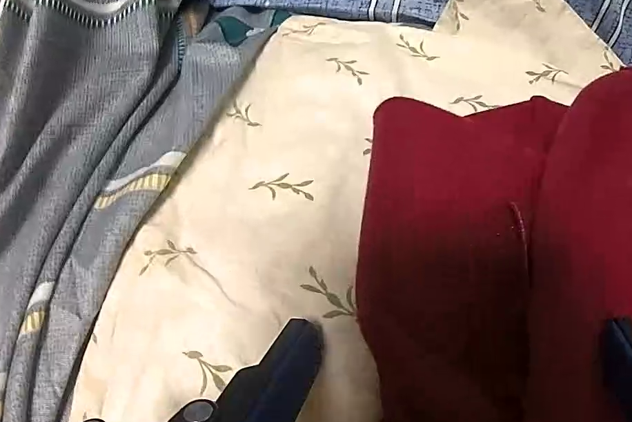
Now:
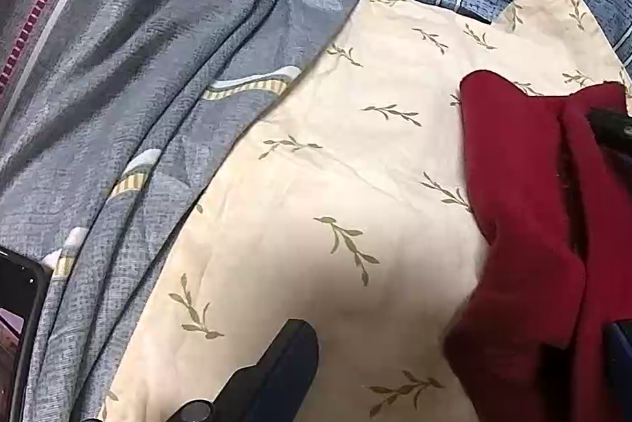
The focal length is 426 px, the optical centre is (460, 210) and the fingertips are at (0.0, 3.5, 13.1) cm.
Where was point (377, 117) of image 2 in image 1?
[265, 195]
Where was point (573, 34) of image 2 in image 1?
[533, 19]
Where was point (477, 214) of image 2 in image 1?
[365, 319]
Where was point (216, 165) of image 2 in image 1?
[103, 288]
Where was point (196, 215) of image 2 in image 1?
[92, 346]
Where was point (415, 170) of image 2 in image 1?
[297, 267]
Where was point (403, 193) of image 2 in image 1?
[275, 308]
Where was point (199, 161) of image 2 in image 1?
[85, 288]
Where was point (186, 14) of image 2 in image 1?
[79, 111]
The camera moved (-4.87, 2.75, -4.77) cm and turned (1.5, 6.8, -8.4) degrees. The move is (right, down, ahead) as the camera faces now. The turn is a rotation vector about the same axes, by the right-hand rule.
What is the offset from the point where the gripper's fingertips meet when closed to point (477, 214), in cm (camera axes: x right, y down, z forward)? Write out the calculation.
Match in image 1: (365, 319)
Lens distortion: small
Without the rotation = (365, 319) rotated by (-1.5, -6.8, 8.4) degrees = (293, 316)
Parallax in x = 293 - 477 = -184 px
Pixels from centre = 293 - 460 = -167 px
Depth = (focal length * move right - pixels from centre * move ahead) / parallax = (426 * (-4.87) - (-167) * (-4.77)) / (-184) = (-2074.62 - 796.59) / (-184) = -2871.21 / (-184) = 15.6 cm
Right of the camera = (x - centre x) * depth / focal length = (477 - 460) * 15.6 / 426 = 0.6 cm
Down from the camera = (y - centre y) * depth / focal length = (214 - 210) * 15.6 / 426 = 0.1 cm
From the fingertips = (right, down, depth) - fingertips = (0.6, 0.1, 15.6) - (0.0, 3.5, 13.1) = (0.6, -3.4, 2.5) cm
If I closed now, would that point be between the fingertips? no
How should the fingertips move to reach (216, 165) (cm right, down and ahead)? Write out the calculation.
Match in image 1: (103, 288)
Lens distortion: too large to triangulate
Depth: about 14.0 cm
Right of the camera: about -9.1 cm
Down from the camera: about -1.7 cm
From the fingertips = (right, down, depth) - fingertips = (-9.1, -1.7, 14.0) - (0.0, 3.5, 13.1) = (-9.1, -5.2, 0.9) cm
If I closed now, would that point be between the fingertips? no
